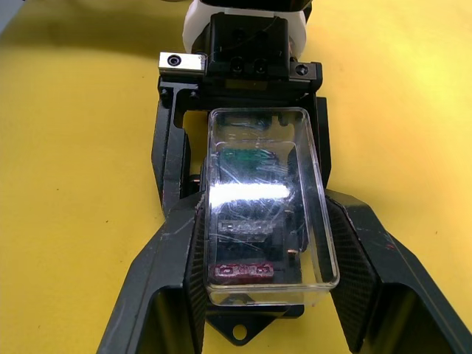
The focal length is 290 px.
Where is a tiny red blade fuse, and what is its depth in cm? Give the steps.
Pixel: (234, 273)
Edges: (214, 274), (273, 272)
Size in the image = √((273 - 214)² + (274 - 272)²) = 59 px
True size ≈ 1.7 cm
Distance = focal length × true size / size in the image = 290 × 1.7 / 59 = 8.4 cm
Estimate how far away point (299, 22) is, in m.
0.137
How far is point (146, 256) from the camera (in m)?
0.065
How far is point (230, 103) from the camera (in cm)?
13.7
